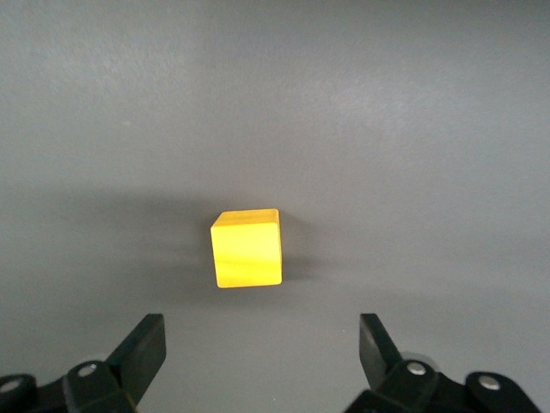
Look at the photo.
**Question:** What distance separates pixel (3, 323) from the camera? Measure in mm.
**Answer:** 320

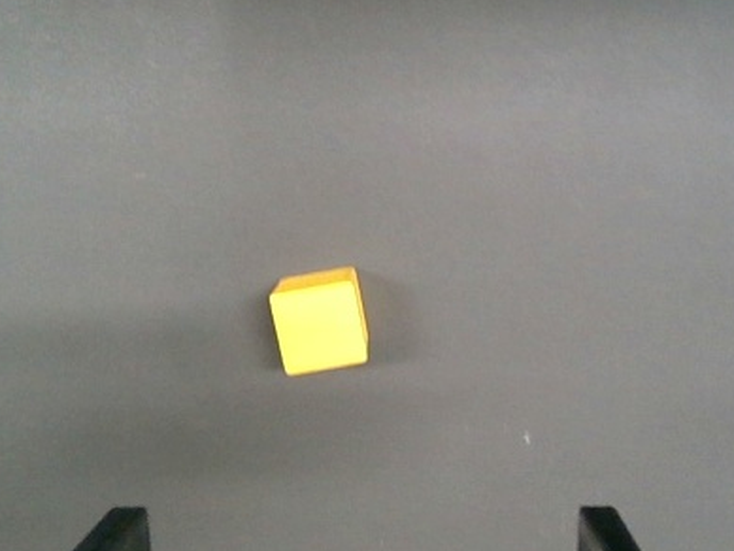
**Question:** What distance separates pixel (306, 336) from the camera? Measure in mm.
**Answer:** 439

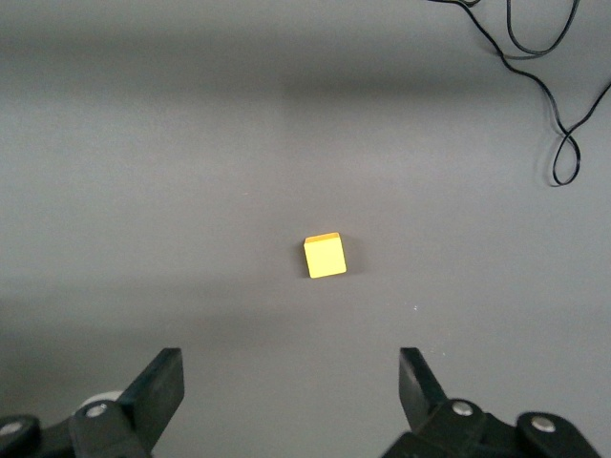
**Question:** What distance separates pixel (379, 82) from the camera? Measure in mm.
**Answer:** 526

